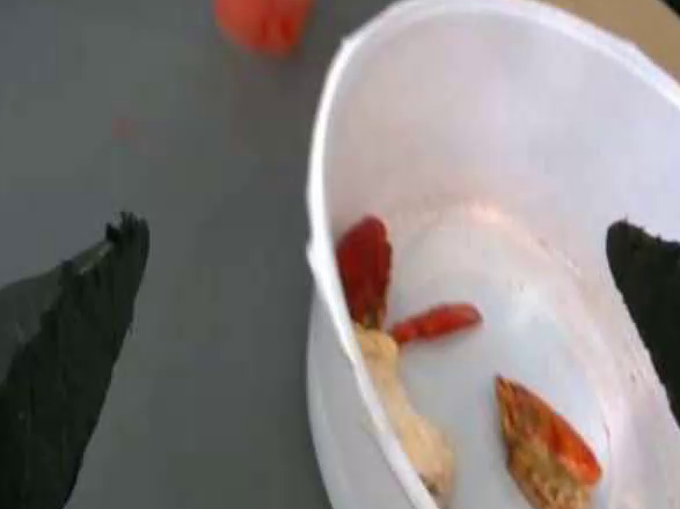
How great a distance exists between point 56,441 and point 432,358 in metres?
0.204

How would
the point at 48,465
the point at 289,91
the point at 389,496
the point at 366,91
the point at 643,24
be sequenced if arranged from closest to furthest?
the point at 48,465 < the point at 389,496 < the point at 366,91 < the point at 289,91 < the point at 643,24

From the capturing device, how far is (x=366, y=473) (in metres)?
0.165

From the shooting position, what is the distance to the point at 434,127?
27.9cm

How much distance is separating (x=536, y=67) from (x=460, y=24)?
46 millimetres

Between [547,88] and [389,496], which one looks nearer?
[389,496]

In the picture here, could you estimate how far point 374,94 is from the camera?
0.795 ft

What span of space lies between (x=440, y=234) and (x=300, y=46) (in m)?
0.128

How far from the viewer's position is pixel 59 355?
8.8 centimetres

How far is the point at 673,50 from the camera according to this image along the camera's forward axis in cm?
49.8

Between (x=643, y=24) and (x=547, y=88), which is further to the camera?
(x=643, y=24)

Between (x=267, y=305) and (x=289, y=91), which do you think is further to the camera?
(x=289, y=91)

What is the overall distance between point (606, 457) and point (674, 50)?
0.356 m

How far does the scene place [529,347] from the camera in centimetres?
29.0

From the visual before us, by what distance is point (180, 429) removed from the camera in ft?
0.728

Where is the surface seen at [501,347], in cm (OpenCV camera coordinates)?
(8.1, 3.5, 28.5)

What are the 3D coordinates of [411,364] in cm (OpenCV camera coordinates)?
(3.4, 3.9, 26.6)

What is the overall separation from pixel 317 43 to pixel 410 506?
26.4 cm

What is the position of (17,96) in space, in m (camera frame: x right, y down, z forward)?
(-0.160, -0.059, 0.273)

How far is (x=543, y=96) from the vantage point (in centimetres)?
28.1

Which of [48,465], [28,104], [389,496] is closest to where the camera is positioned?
[48,465]

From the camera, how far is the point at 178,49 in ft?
1.048
